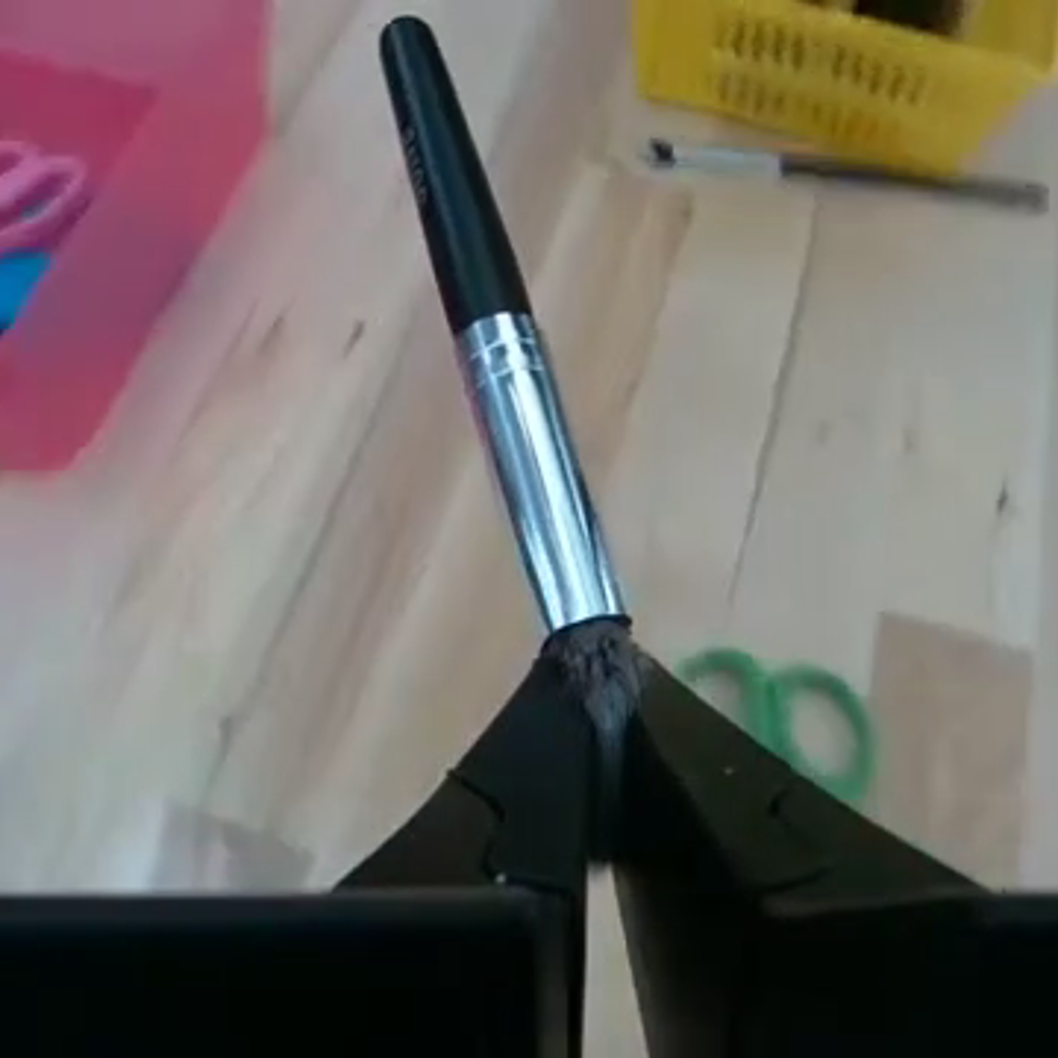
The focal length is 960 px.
The green scissors at (765, 686) lands on which side, left or right, if the image is flipped top-to-bottom? -> right
Suppose the green scissors at (765, 686) stays put and the silver ferrule at (504, 357) gets nudged away from it. Seen from the camera, does the silver ferrule at (504, 357) slide left or right? -> left
